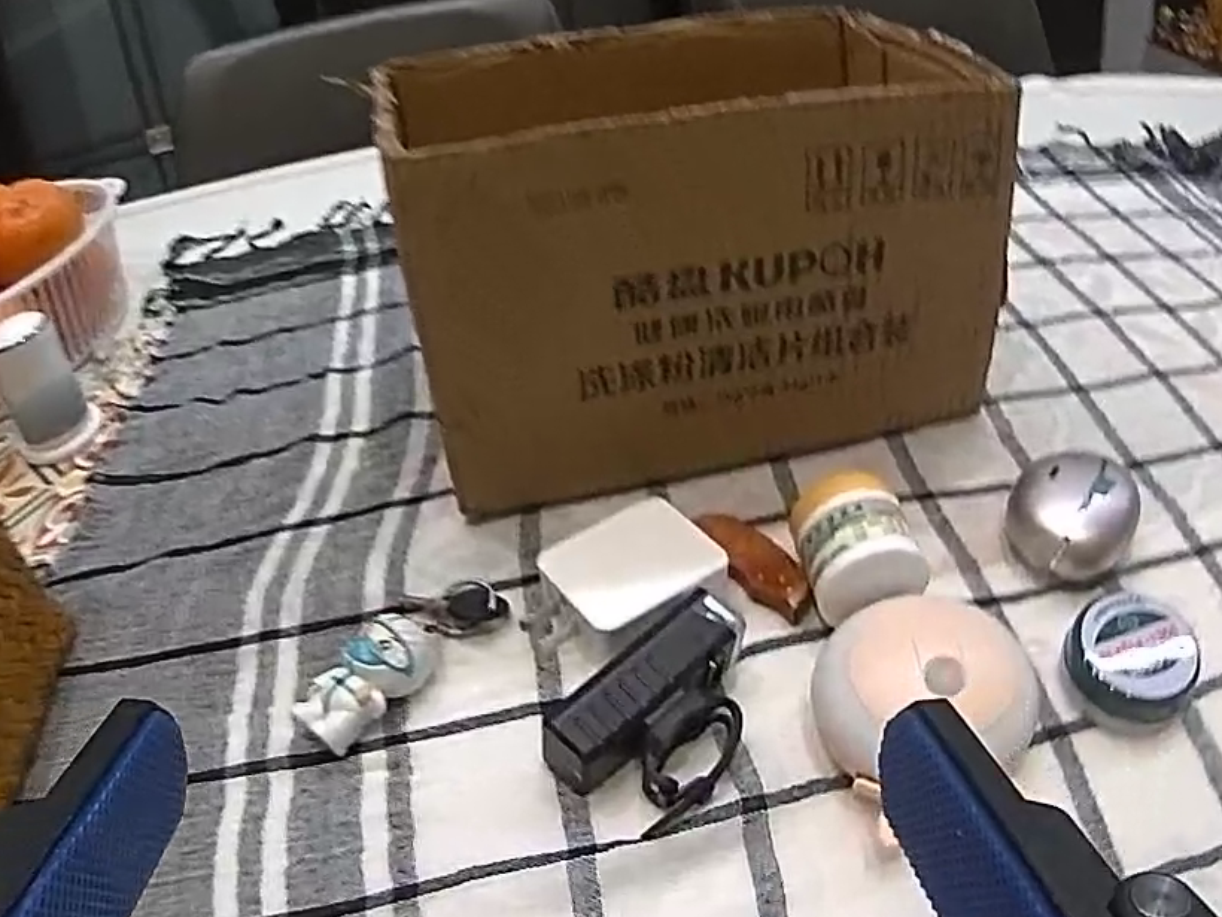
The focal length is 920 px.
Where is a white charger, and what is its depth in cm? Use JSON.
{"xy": [632, 565], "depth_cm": 30.1}
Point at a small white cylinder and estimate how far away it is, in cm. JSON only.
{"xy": [29, 383], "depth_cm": 41.7}
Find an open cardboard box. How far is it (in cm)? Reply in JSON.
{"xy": [699, 279], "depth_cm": 30.5}
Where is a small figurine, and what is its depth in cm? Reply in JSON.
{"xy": [371, 677], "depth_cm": 28.1}
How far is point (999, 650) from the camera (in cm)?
23.9
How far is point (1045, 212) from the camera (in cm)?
52.1
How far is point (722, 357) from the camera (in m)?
0.327
